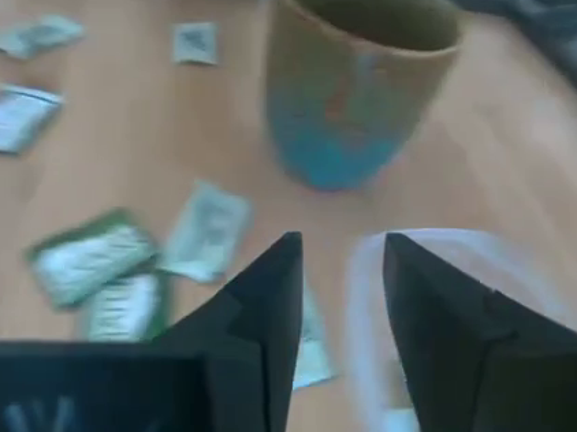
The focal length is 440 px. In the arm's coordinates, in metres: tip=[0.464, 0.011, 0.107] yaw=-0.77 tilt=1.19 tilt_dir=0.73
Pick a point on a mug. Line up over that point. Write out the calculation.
Mug: pixel (365, 26)
Spot straight below the gripper: (279, 426)
Error right in the image ≈ 0.028 m
Error up in the image ≈ 0.190 m
Image right, in the arm's axes = (cos(yaw), sin(yaw)) = (cos(-0.77), sin(-0.77)) = (0.718, -0.696)
Image up, in the arm's axes = (-sin(yaw), cos(yaw)) = (0.696, 0.718)
Move = error right × image right + error up × image up = 0.028 × (0.718, -0.696) + 0.190 × (0.696, 0.718) = (0.152, 0.117) m
Target = tip + move = (0.464, 0.011) + (0.152, 0.117) = (0.616, 0.128) m
Length of the move = √(0.152² + 0.117²) = 0.192 m
Lined up before the move (within 0.02 m)? 0.192 ≥ 0.02, so no
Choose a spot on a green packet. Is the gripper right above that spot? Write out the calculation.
Green packet: pixel (92, 253)
Spot straight below the gripper: (279, 426)
Error right in the image ≈ -0.099 m
Error up in the image ≈ 0.069 m
Image right, in the arm's axes = (cos(yaw), sin(yaw)) = (cos(-0.77), sin(-0.77)) = (0.718, -0.696)
Image up, in the arm's axes = (-sin(yaw), cos(yaw)) = (0.696, 0.718)
Move = error right × image right + error up × image up = -0.099 × (0.718, -0.696) + 0.069 × (0.696, 0.718) = (-0.023, 0.118) m
Target = tip + move = (0.464, 0.011) + (-0.023, 0.118) = (0.441, 0.129) m
Length of the move = √((-0.023)² + 0.118²) = 0.120 m
Lined up (within 0.02 m)? 0.120 ≥ 0.02, so no
